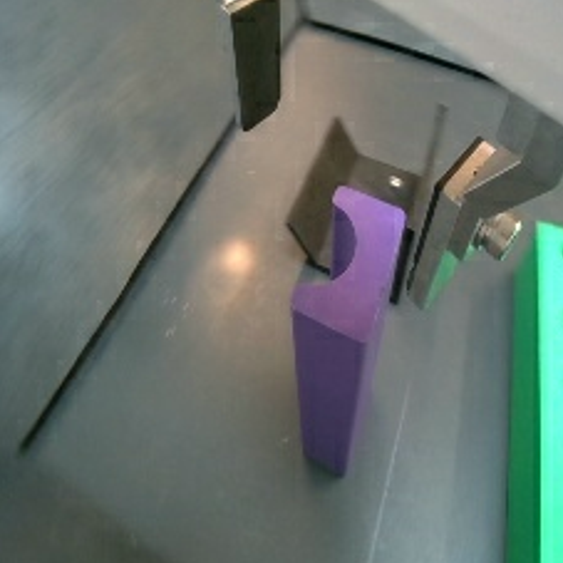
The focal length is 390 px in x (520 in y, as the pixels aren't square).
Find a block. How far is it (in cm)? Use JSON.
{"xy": [338, 326], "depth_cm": 15.9}
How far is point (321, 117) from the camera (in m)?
0.456
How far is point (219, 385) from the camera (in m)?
0.308
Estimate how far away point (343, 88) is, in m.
0.481
